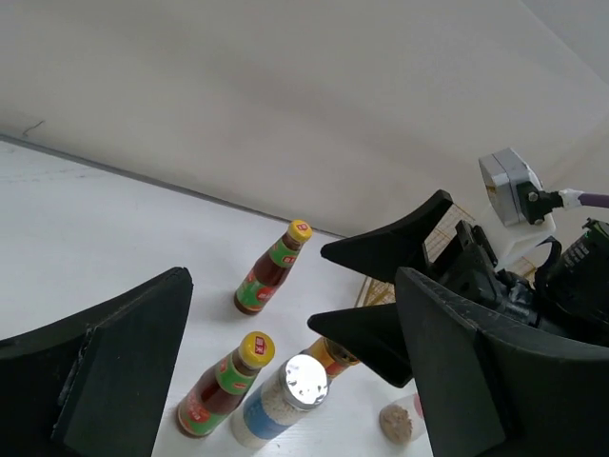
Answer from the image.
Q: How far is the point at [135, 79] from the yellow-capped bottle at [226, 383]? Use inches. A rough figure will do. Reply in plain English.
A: Somewhere around 19 inches.
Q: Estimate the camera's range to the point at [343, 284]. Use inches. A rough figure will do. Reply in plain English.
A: The point at [343, 284] sits about 31 inches away.
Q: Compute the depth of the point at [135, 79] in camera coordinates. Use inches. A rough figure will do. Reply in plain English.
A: The camera is 22 inches from the point at [135, 79].
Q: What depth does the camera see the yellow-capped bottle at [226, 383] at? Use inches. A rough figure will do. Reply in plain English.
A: I'd estimate 14 inches.
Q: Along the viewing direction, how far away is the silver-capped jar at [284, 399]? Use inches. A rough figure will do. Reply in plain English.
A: Somewhere near 15 inches.
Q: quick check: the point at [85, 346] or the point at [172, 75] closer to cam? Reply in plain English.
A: Looks like the point at [85, 346].
